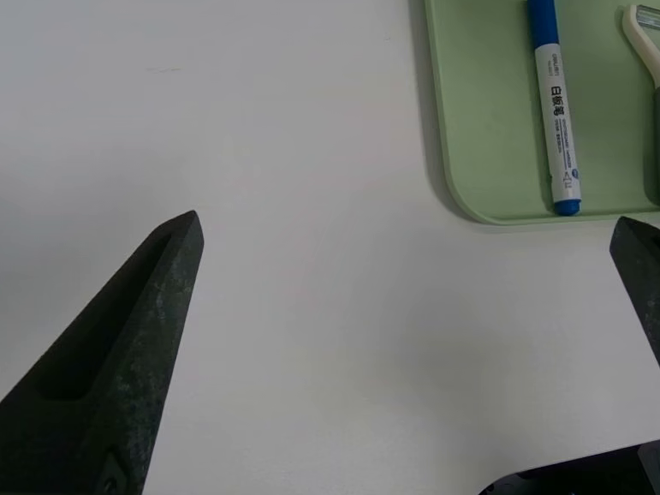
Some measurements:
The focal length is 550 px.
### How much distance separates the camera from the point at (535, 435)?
31.6 centimetres

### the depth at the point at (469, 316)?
31.4 centimetres

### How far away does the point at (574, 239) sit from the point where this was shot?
33.9 centimetres

